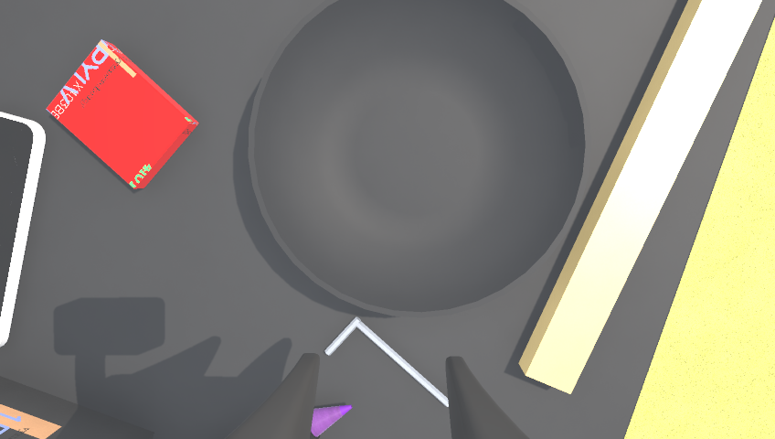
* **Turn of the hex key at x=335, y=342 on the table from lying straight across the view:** 42 degrees
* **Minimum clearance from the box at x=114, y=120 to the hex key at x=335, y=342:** 0.142 m
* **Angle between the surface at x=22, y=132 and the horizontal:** 0 degrees
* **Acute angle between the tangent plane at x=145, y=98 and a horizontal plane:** 0 degrees
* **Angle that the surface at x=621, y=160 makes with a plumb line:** 1 degree
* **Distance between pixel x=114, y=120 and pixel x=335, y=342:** 0.176 m
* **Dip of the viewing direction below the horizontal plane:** 83 degrees
